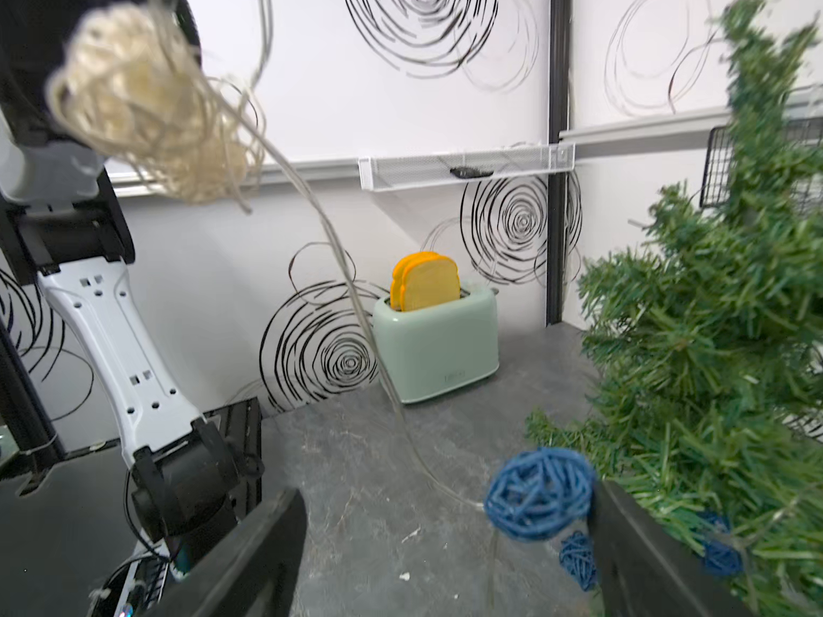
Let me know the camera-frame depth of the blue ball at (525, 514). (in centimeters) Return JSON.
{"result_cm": 9.1}
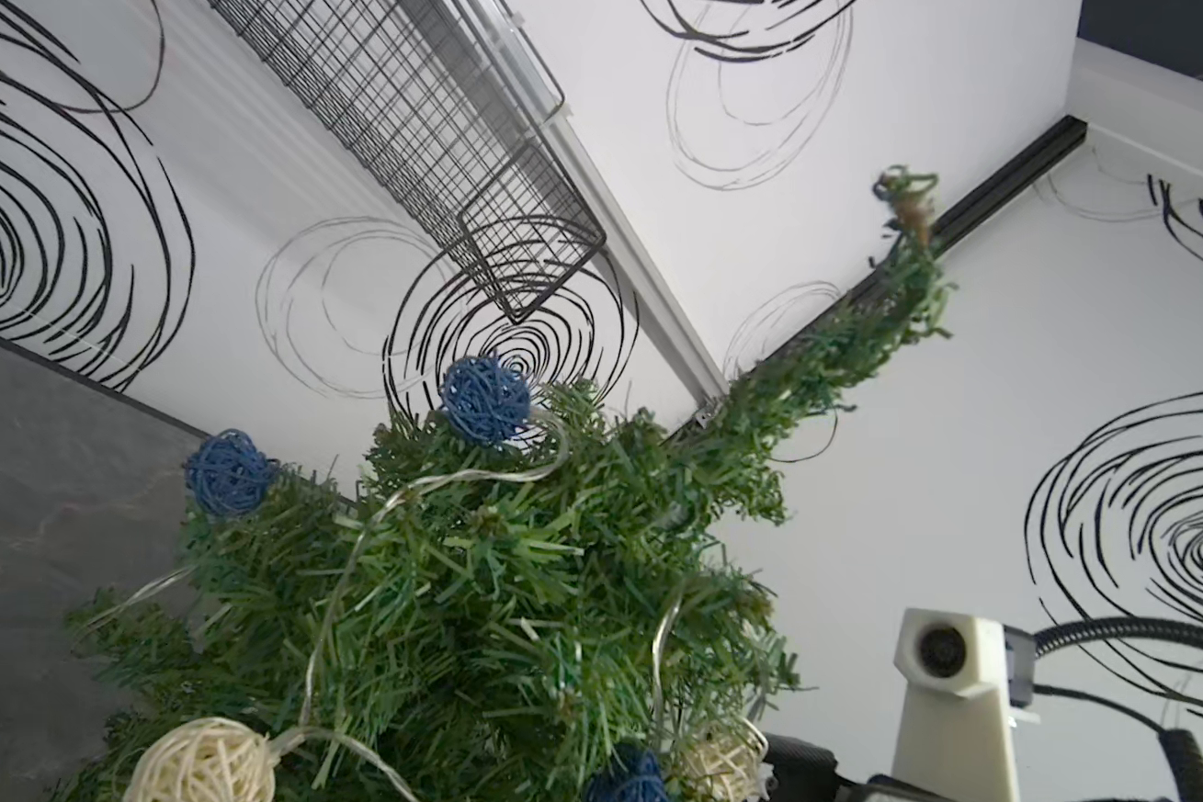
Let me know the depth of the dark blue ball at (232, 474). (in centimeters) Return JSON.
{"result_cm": 22.2}
